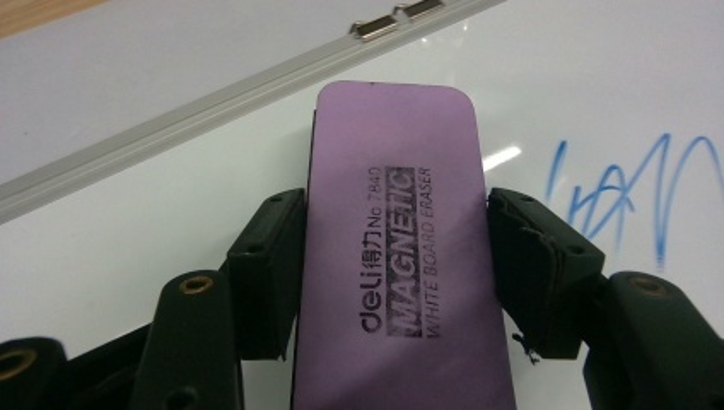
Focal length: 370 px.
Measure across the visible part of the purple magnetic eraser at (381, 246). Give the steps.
Actual size ~ 4.3 cm
Opposite edges: (306, 246), (489, 246)
Size in the image = 489 - 306 = 183 px
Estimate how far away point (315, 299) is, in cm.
8.1
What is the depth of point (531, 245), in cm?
7.4
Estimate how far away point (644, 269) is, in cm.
12.2
